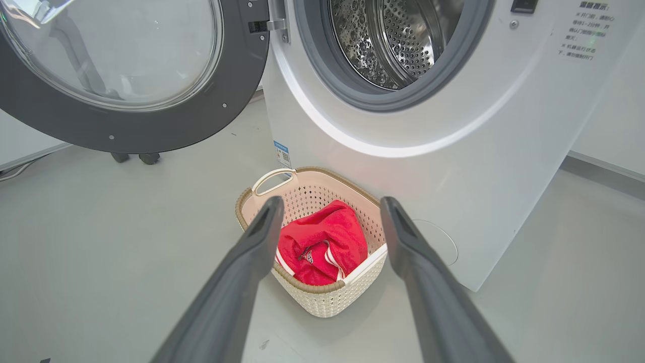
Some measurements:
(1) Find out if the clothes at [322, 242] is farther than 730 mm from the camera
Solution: Nope
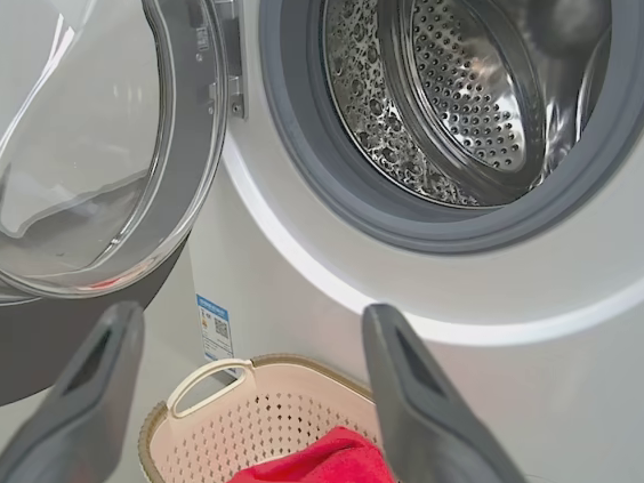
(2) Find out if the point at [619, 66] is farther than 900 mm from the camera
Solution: Nope
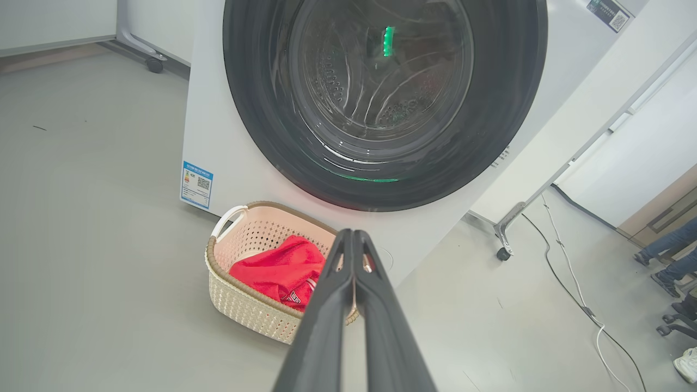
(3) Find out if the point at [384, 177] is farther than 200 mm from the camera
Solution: Yep
